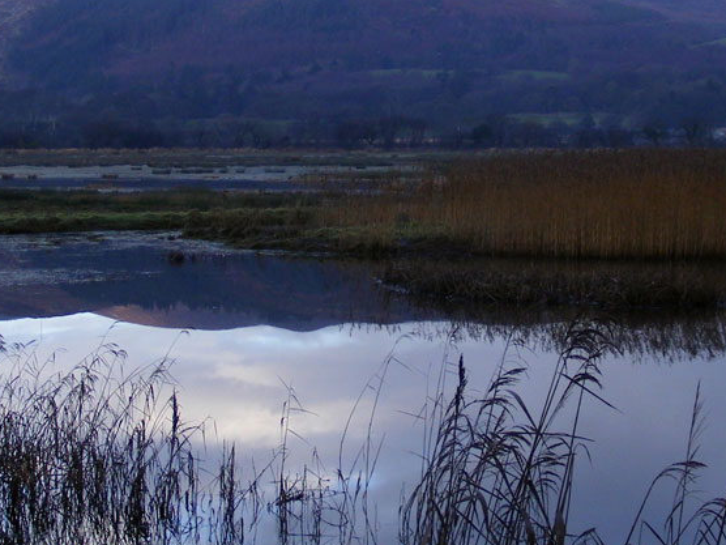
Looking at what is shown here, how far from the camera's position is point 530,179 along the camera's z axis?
811 inches

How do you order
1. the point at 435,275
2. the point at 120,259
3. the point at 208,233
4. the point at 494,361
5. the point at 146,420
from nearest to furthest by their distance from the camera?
the point at 146,420, the point at 494,361, the point at 435,275, the point at 120,259, the point at 208,233

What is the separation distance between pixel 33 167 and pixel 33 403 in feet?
162

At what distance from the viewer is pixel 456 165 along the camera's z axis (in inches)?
972

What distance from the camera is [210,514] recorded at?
7.65m

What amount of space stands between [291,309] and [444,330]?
2.90m

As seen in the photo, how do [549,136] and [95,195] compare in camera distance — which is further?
[549,136]

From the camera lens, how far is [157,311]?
51.2 ft

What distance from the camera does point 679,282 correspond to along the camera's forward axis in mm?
15543

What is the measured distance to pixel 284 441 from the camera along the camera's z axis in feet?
29.5

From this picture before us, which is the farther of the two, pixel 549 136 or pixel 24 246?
pixel 549 136

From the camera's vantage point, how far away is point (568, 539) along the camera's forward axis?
6.91m

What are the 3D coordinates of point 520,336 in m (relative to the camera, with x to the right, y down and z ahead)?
(1.69, 0.68, 12.94)

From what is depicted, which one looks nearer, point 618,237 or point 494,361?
point 494,361

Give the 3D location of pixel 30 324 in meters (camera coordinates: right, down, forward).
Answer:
(-3.93, 0.61, 14.03)

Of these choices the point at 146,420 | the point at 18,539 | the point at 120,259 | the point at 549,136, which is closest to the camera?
the point at 18,539

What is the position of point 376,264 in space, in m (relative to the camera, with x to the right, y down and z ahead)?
(0.23, -0.14, 20.48)

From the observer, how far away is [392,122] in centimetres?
7647

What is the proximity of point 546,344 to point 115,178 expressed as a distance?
3387 cm

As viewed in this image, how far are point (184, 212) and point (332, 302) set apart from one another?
12.6m

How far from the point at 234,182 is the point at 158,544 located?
119 feet

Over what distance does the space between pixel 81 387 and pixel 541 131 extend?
60367 mm

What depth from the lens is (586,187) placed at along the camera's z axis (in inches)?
760
